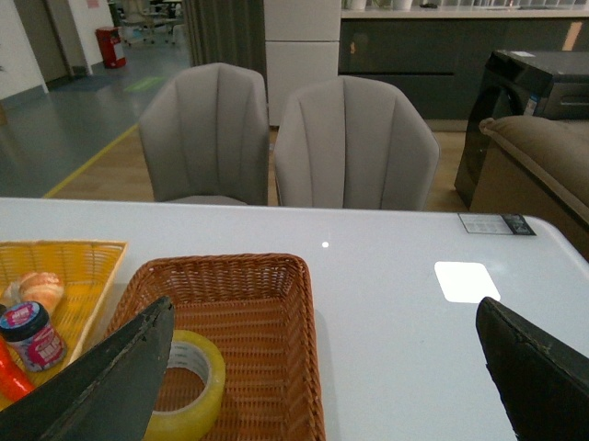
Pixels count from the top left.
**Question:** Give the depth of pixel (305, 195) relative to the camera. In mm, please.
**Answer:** 1046 mm

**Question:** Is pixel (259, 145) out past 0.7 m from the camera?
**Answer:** Yes

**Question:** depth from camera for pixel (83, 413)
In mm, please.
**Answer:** 63 mm

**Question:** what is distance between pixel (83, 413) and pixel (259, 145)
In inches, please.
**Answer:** 44.9 in

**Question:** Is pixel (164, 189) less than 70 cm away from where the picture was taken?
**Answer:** No

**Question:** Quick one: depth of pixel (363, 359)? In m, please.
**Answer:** 0.478 m

